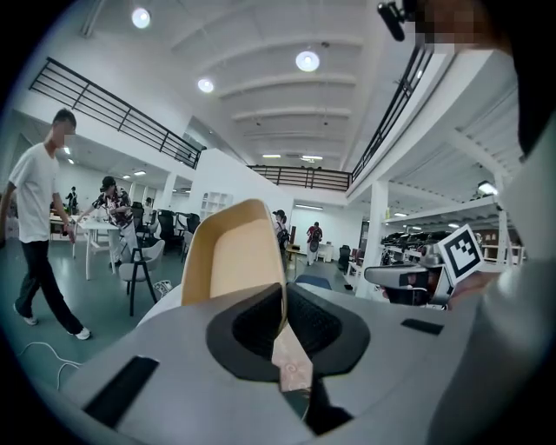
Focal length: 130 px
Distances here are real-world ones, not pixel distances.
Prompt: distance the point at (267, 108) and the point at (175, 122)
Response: 3.82 m or so.

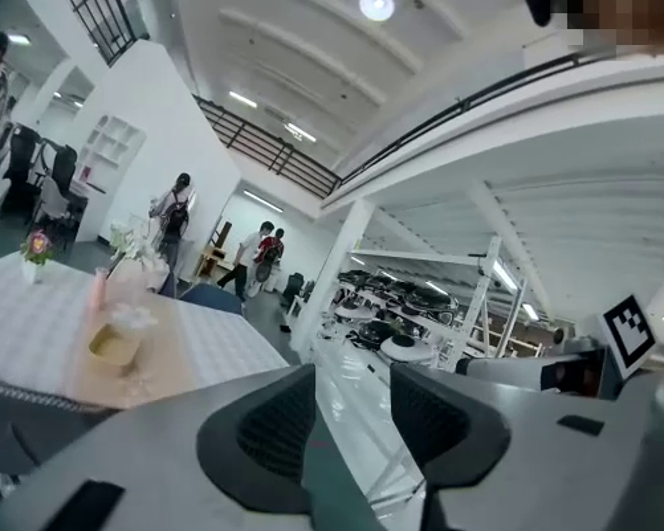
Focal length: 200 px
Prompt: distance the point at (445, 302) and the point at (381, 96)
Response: 5.85 m or so.

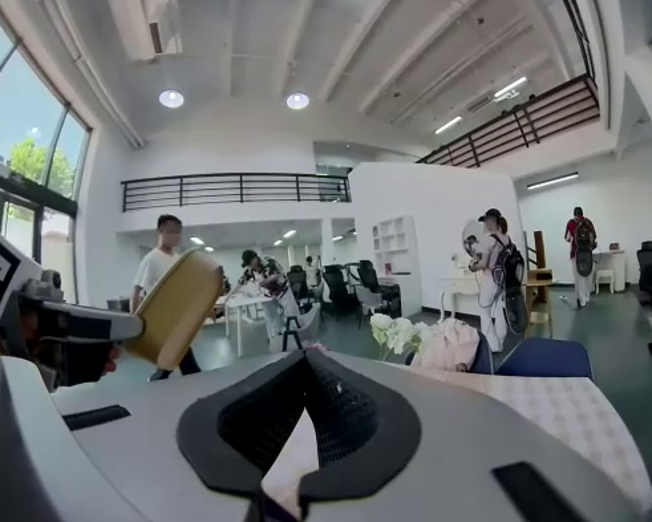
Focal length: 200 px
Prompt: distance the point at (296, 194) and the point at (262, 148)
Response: 1.63 m or so.

